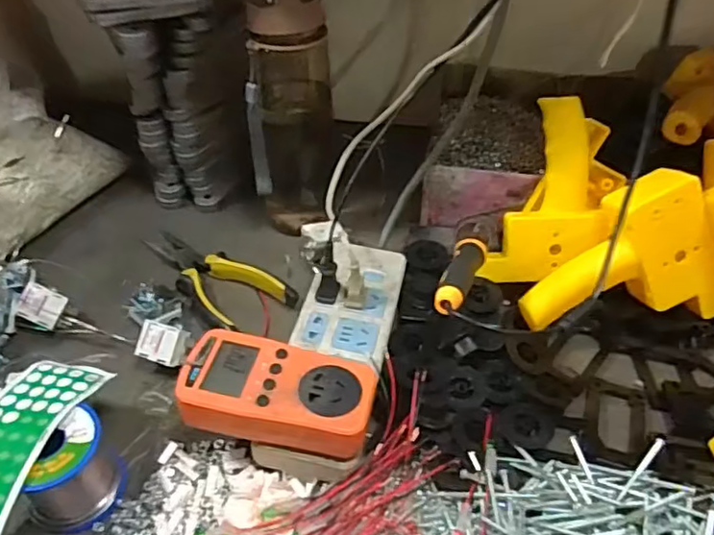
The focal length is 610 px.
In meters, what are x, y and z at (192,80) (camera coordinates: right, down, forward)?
(-0.160, -0.180, 0.591)

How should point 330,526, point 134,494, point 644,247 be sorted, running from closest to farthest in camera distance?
1. point 330,526
2. point 134,494
3. point 644,247

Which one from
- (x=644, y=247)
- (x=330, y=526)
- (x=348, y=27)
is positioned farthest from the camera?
(x=348, y=27)

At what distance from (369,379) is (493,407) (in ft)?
0.377

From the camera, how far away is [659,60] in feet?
2.189

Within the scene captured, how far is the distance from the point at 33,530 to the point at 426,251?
1.253 ft

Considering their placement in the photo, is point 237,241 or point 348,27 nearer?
point 237,241

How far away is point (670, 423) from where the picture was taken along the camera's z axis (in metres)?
0.464

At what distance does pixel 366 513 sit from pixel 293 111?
1.175 feet

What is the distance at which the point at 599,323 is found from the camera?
53.5 cm

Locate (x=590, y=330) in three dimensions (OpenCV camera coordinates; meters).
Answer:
(0.202, 0.056, 0.531)

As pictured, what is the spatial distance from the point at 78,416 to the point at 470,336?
298 millimetres

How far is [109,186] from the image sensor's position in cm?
69.8

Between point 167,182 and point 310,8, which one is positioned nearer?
point 310,8

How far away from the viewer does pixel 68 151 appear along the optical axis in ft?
2.119

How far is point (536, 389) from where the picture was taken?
0.479 m

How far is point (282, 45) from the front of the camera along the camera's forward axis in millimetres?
521

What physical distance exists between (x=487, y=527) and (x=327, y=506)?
0.344 ft

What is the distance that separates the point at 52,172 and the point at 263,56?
10.67 inches

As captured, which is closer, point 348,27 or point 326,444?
point 326,444

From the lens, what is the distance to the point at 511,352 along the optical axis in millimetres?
490

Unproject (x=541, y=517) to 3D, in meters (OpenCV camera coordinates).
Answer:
(0.119, 0.163, 0.391)

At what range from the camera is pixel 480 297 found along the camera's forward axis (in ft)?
1.727
